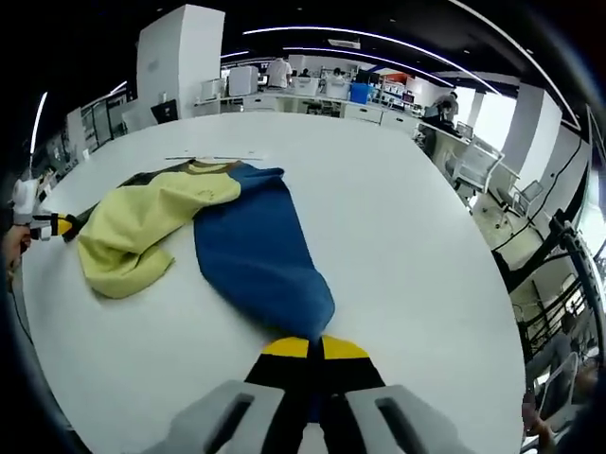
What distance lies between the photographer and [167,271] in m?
0.175

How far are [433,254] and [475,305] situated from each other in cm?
9.2

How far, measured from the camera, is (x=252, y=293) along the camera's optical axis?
0.464ft

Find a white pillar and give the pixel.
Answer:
[175, 61]

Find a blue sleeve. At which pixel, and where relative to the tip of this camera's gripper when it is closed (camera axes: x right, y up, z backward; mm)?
[256, 251], offset (-64, 48, -57)

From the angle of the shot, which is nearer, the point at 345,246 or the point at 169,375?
the point at 169,375

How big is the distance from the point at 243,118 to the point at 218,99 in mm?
1844

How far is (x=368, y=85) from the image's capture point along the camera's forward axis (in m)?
1.656

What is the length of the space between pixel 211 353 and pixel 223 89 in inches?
110.42

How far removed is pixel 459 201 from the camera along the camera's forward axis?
356 millimetres

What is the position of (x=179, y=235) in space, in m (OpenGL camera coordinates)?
(-0.168, 0.011, -0.214)

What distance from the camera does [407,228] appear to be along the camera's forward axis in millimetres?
263

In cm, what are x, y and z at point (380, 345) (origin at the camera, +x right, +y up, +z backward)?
(5.9, -8.8, -14.8)

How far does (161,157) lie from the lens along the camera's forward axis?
0.406 m

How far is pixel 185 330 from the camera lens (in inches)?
5.41

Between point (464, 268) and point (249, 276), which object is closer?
point (249, 276)

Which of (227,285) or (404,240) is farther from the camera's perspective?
(404,240)

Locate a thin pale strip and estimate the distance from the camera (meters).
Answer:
(206, 158), 0.382 meters

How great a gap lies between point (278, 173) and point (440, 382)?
13.48 inches

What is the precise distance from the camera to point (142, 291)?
0.152m
